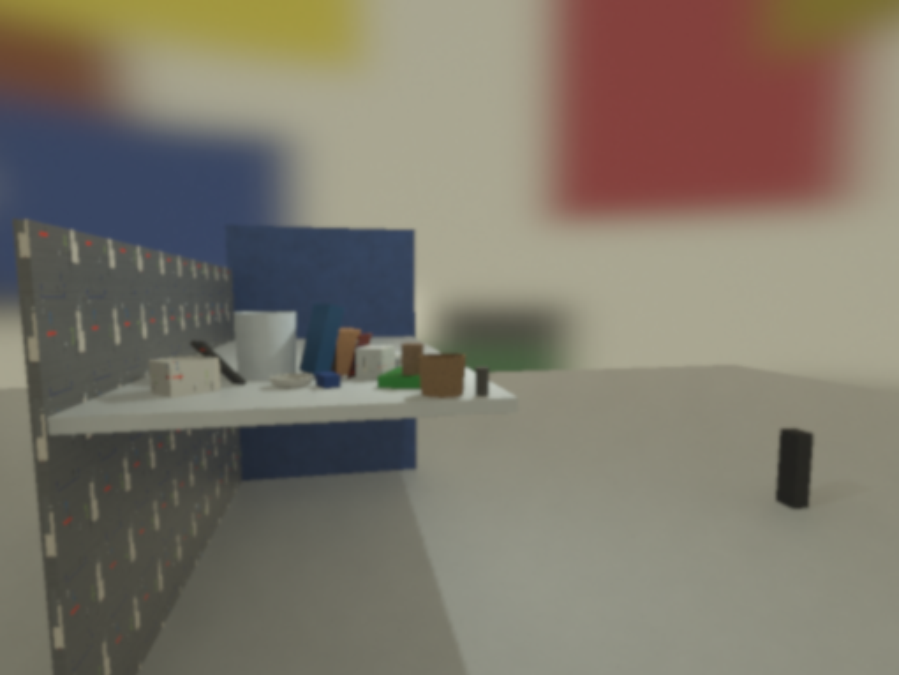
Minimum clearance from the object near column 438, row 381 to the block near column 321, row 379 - 184 mm
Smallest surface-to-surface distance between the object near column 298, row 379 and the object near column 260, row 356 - 69 mm
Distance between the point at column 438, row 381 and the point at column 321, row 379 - 273 mm
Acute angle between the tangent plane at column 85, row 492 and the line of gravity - 0°
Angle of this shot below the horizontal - 4°
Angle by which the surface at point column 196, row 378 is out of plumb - 0°
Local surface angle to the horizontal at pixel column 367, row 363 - 90°
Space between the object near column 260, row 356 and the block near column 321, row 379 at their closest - 134 mm
